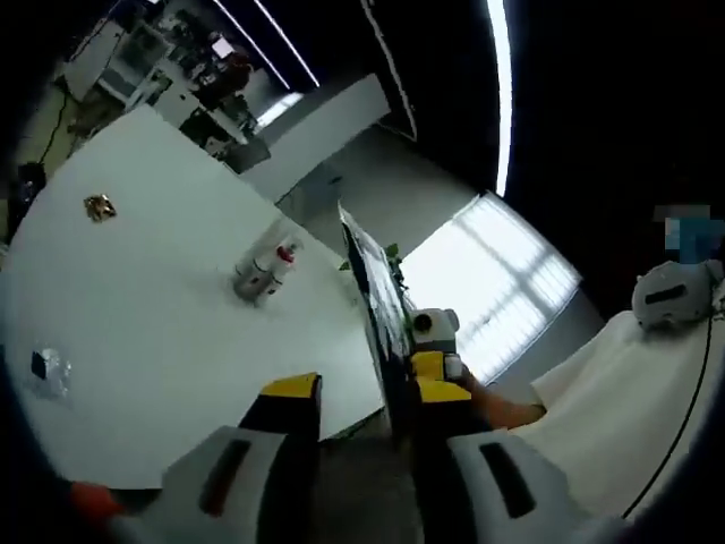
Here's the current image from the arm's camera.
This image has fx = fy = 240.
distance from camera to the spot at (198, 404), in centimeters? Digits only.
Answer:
20.0
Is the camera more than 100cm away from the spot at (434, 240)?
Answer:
yes
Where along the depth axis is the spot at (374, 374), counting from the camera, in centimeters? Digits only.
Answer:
52.3
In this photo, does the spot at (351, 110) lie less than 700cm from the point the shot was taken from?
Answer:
yes
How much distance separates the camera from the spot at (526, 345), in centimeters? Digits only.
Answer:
199.0
